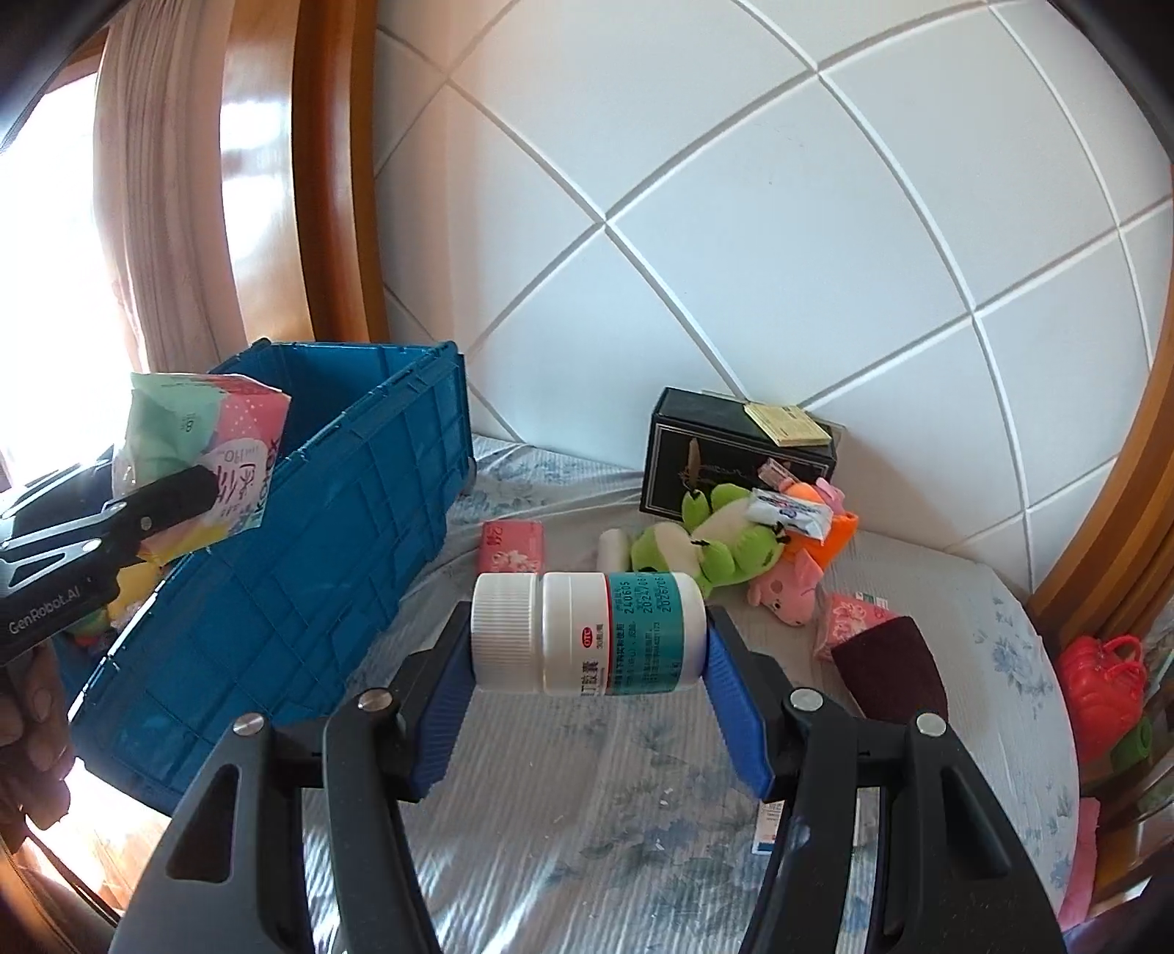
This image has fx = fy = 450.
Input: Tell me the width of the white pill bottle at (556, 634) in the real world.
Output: Approx. 1.2 in
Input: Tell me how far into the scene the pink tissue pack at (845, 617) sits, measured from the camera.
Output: Approx. 20.1 in
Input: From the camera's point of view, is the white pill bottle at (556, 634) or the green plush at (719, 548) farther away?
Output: The green plush
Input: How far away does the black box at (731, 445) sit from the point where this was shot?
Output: Approx. 24.4 in
